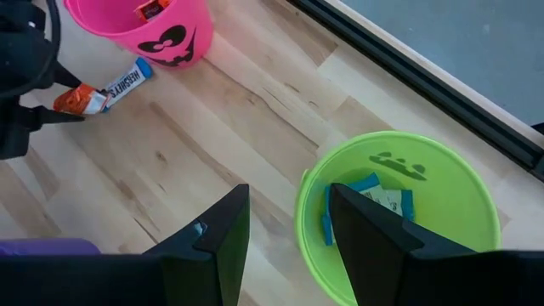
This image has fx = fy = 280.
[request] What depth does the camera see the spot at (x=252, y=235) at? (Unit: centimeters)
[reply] about 34 centimeters
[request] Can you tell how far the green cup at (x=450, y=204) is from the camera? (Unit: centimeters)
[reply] about 24 centimeters
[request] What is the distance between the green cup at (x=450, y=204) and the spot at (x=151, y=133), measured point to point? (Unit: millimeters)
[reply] about 360 millimeters
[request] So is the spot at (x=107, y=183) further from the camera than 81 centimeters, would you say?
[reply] no
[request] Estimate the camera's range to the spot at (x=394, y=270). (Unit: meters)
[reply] about 0.06 meters
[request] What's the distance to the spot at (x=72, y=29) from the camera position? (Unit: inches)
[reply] about 17 inches
